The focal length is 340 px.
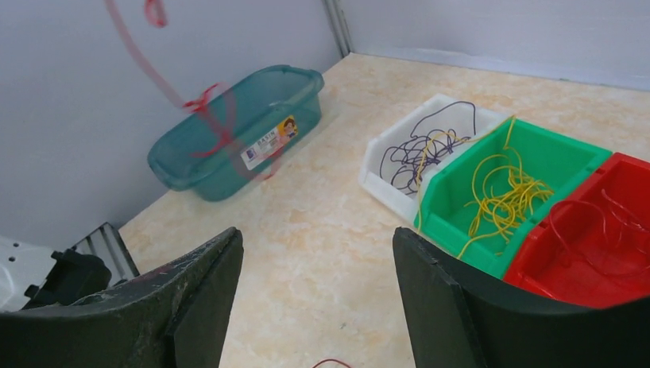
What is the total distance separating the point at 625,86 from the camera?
517mm

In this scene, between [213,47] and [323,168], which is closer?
[323,168]

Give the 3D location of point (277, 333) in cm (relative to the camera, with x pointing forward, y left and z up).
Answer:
(41.9, 5.8, -18.3)

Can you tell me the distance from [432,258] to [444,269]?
0.010 metres

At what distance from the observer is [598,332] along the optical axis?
43mm

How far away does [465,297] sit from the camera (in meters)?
0.077

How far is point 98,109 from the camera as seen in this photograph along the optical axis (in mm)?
654

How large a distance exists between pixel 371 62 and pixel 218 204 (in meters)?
0.502

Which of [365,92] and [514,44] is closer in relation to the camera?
[514,44]

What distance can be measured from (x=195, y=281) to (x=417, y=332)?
7.3cm

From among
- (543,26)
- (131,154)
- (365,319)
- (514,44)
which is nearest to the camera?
(365,319)

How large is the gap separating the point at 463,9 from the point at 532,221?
502mm

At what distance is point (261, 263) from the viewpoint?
1.664ft

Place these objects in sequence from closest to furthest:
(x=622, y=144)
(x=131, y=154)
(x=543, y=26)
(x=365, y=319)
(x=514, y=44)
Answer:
(x=365, y=319), (x=622, y=144), (x=543, y=26), (x=514, y=44), (x=131, y=154)

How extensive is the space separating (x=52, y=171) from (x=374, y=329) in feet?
2.135

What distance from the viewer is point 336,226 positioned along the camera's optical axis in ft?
1.670

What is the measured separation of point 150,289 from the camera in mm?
80

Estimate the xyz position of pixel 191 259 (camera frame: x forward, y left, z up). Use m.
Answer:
(0.103, 0.040, -0.023)

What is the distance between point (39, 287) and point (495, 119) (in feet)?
1.899

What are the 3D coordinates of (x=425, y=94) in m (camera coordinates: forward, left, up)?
(0.673, -0.198, 0.176)

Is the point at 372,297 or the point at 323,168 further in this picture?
the point at 323,168

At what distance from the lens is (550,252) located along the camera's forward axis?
1.130 ft

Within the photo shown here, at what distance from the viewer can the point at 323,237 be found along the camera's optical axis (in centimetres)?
50.4
